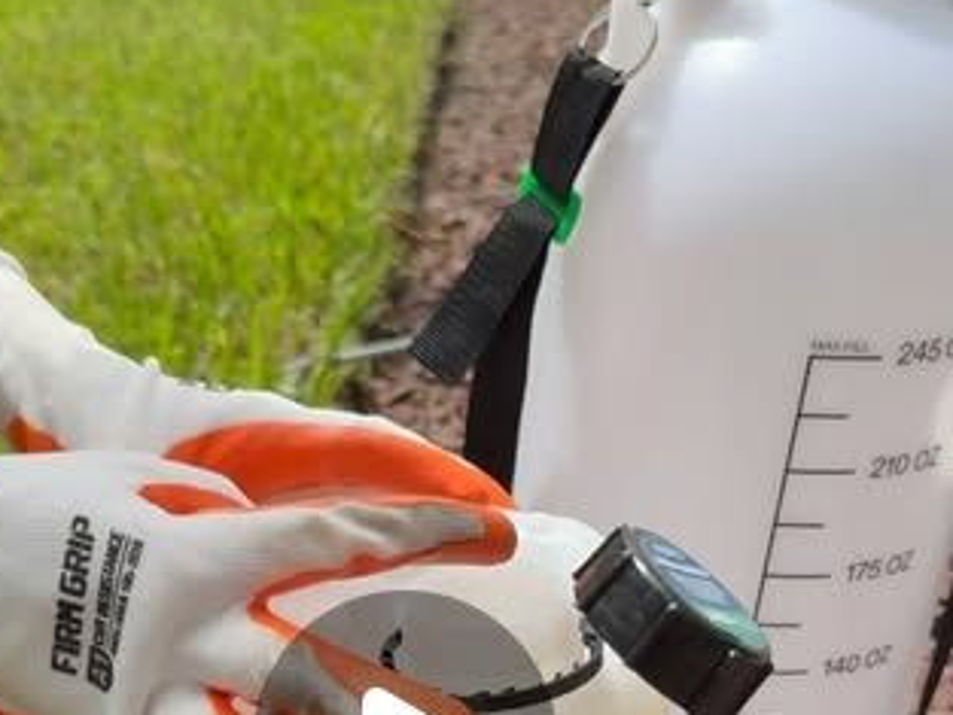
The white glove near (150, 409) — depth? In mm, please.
870 mm

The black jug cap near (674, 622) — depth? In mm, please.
733 mm

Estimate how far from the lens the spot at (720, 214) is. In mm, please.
843 mm

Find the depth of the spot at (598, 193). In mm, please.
880 mm

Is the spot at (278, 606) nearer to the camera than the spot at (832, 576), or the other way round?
the spot at (278, 606)

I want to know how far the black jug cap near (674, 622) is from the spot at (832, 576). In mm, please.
201 mm

